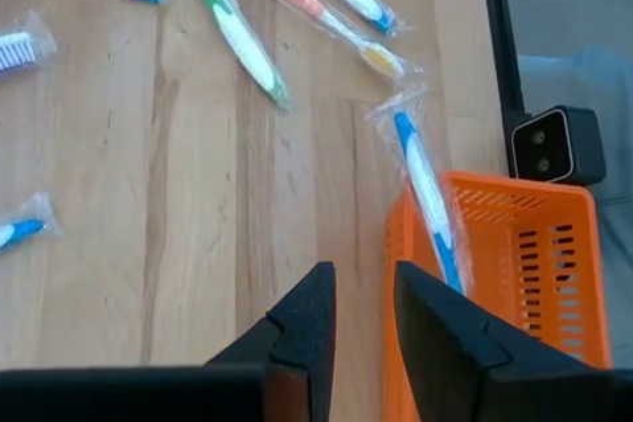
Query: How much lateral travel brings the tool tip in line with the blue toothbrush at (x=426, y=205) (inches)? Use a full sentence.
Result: To be in line with the blue toothbrush at (x=426, y=205), the fingertips should slide 1.5 inches right.
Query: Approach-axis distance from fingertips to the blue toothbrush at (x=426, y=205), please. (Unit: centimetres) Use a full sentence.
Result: Along the tool axis, the blue toothbrush at (x=426, y=205) sits beyond the tool tip by 9.2 centimetres.
